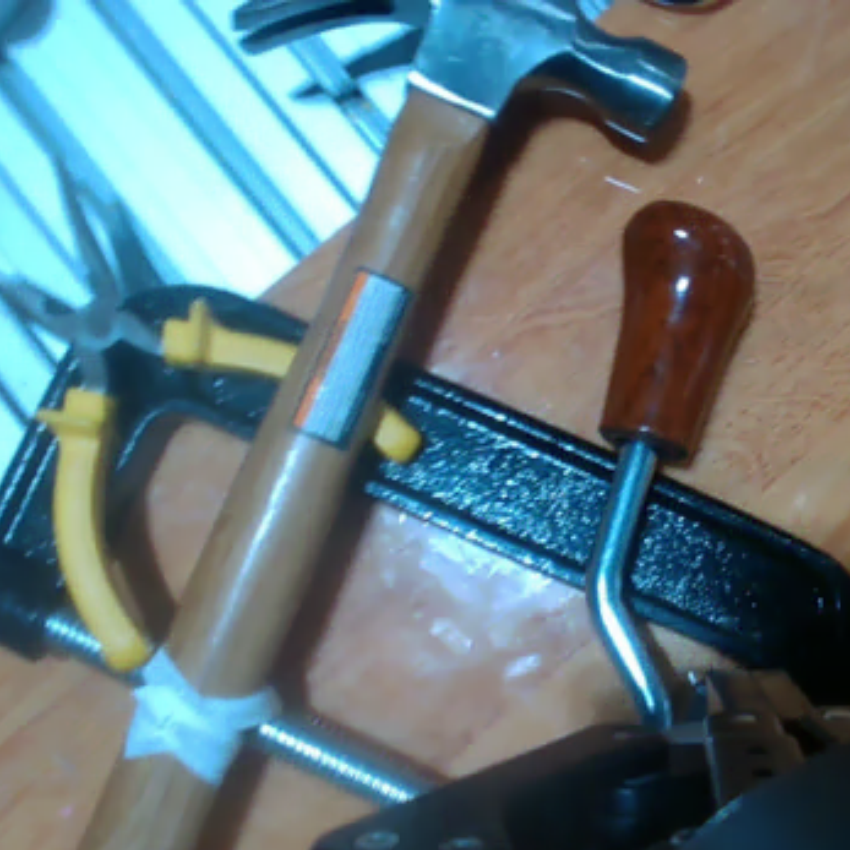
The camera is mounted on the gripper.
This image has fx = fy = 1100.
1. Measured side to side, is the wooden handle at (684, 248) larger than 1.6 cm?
yes
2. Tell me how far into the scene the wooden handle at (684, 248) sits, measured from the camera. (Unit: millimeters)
330
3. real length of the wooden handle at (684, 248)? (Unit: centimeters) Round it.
8
